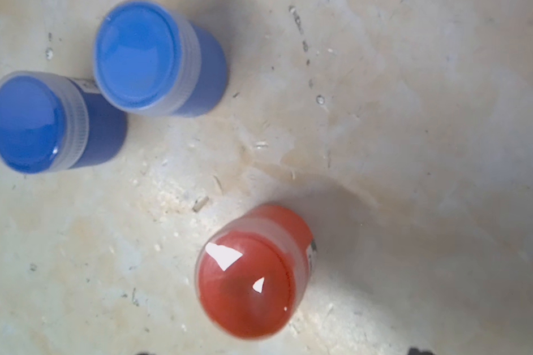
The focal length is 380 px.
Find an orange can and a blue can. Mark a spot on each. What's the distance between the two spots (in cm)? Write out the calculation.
Orange can: pixel (256, 261), depth: about 10.9 cm
Blue can: pixel (158, 59), depth: about 11.4 cm
Difference across the image: about 6.2 cm
Depth difference = 11.4 - 10.9 = 0.5 cm
Distance = sqrt(difference across the image^2 + depth difference^2) = sqrt(6.2^2 + 0.5^2) = 6.2 cm
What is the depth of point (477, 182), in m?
0.125
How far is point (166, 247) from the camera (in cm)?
15.5
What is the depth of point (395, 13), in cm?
12.7
